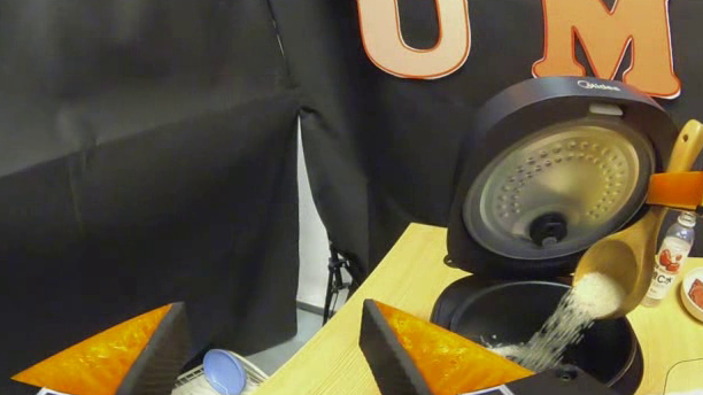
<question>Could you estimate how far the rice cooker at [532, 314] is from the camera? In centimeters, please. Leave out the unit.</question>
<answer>39.8</answer>
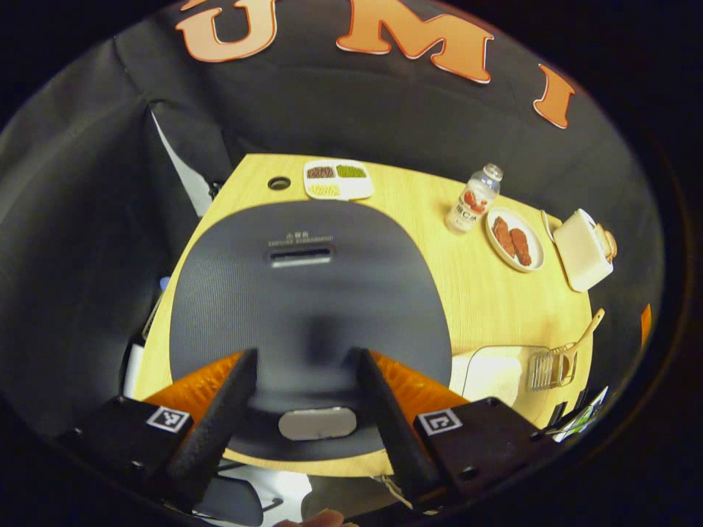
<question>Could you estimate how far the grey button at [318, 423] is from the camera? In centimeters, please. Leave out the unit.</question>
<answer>11.4</answer>
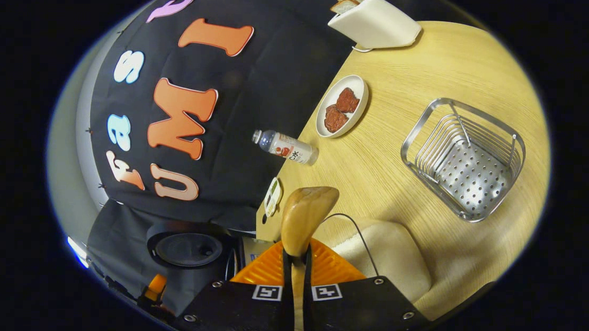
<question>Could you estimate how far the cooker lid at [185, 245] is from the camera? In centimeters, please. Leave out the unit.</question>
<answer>33.9</answer>
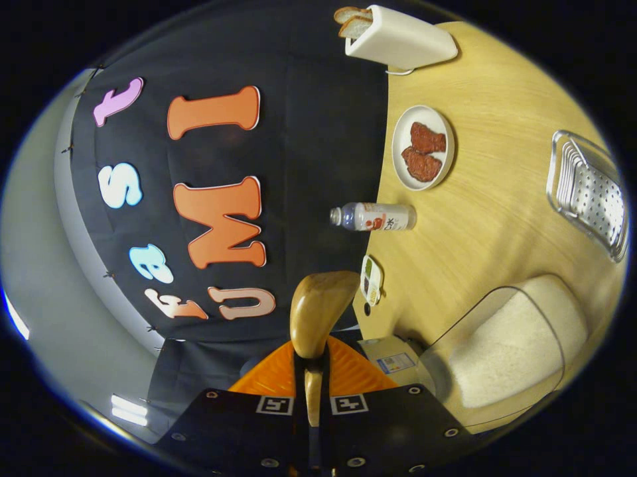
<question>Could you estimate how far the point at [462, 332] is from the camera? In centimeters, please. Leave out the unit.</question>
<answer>28.1</answer>
